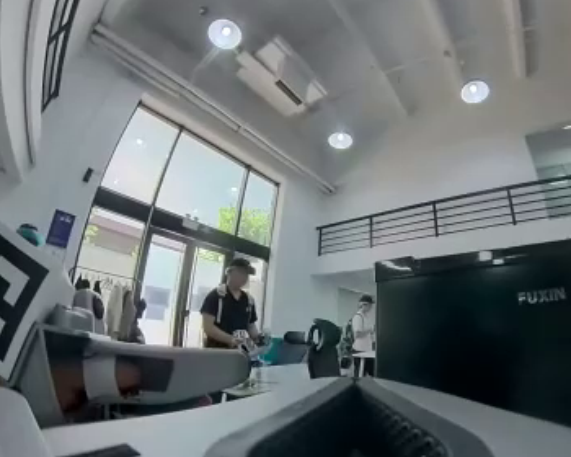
Find which of the spot at (160, 222) and the spot at (367, 271) lies farther from the camera.
spot at (367, 271)

What's the distance between the spot at (266, 154) and the spot at (273, 57)? In m, please.
2.33

closest to cam between the spot at (273, 57) and the spot at (266, 154)?
spot at (273, 57)

Tell me if the spot at (317, 118) is nearer to the camera than 4 metres.
No

what depth is the spot at (444, 209) at
In m, please.
4.28

